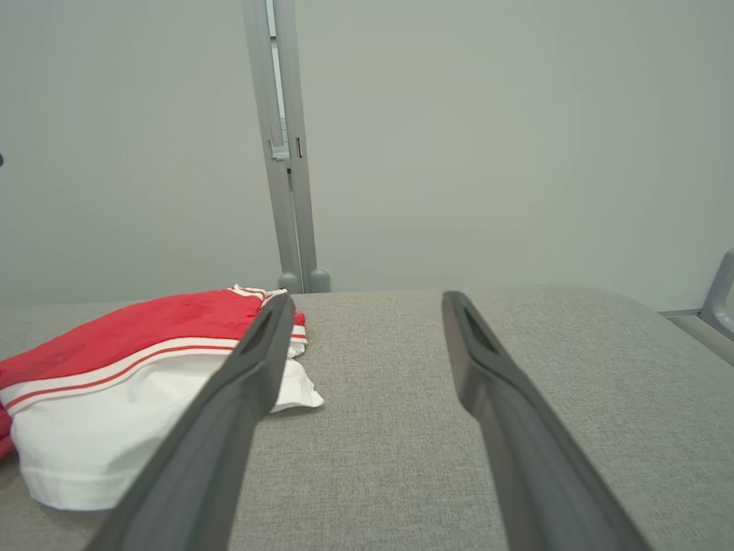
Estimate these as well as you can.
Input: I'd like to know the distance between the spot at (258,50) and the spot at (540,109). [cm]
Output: approximately 46.0cm
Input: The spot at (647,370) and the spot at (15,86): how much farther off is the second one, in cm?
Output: approximately 22.9cm
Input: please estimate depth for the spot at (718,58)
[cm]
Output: approximately 62.0cm
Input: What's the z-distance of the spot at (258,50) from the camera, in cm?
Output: approximately 56.7cm
